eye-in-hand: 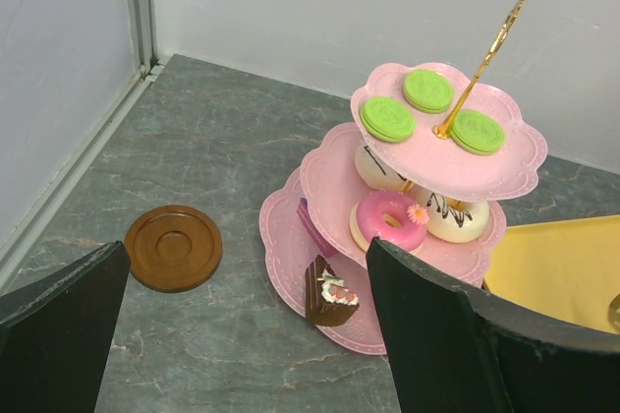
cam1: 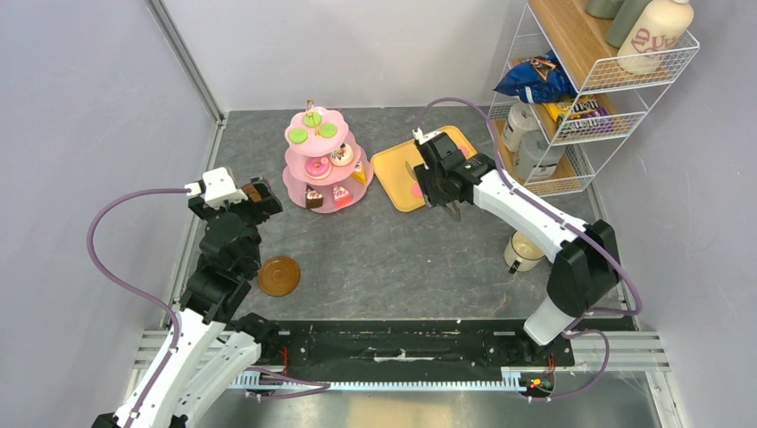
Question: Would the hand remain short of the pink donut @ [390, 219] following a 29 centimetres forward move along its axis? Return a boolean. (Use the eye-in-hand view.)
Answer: false

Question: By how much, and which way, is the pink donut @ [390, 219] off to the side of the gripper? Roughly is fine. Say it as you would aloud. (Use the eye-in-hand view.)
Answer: right by thirteen centimetres

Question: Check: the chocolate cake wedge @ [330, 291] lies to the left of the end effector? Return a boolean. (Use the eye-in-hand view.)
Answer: false

